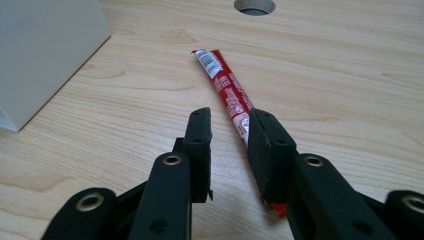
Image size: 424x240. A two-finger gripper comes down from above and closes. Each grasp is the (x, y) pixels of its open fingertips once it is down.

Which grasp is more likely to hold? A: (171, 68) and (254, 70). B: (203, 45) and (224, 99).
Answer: A

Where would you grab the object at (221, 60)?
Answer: [[201, 94], [246, 80]]

